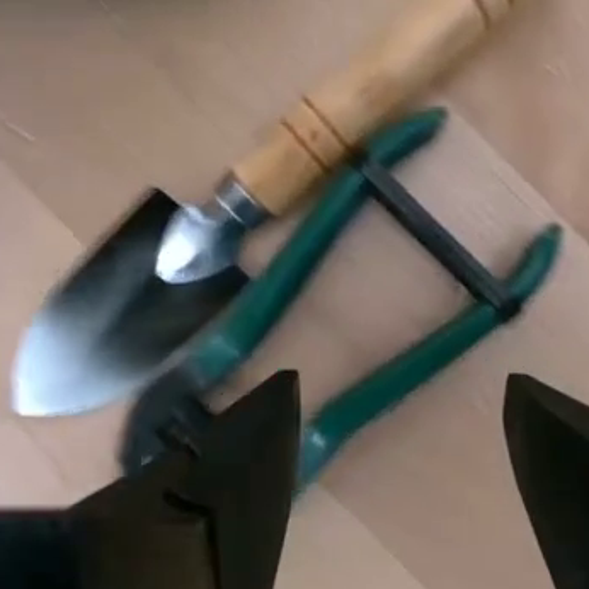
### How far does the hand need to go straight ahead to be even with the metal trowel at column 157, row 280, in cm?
3.9 centimetres from the fingertips.

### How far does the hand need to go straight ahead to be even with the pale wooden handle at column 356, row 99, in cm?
4.3 centimetres from the fingertips.

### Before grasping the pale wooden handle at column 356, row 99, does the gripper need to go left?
yep

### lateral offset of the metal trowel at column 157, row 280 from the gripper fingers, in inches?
Roughly 2.4 inches left for the metal trowel at column 157, row 280.

